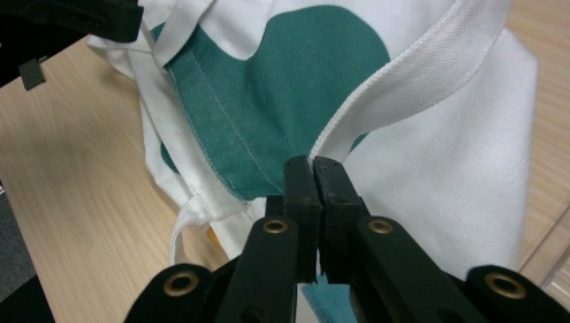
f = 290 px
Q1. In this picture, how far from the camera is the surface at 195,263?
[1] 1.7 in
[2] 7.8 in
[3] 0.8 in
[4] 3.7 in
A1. [2] 7.8 in

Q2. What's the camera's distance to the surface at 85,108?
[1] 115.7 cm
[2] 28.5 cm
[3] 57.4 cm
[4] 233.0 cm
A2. [2] 28.5 cm

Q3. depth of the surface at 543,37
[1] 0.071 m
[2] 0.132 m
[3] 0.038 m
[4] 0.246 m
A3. [4] 0.246 m

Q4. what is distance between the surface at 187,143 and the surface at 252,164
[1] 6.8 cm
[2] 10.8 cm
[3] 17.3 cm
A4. [1] 6.8 cm

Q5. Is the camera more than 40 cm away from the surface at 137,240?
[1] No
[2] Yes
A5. [1] No

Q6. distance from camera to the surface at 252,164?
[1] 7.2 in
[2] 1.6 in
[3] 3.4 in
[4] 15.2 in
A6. [1] 7.2 in

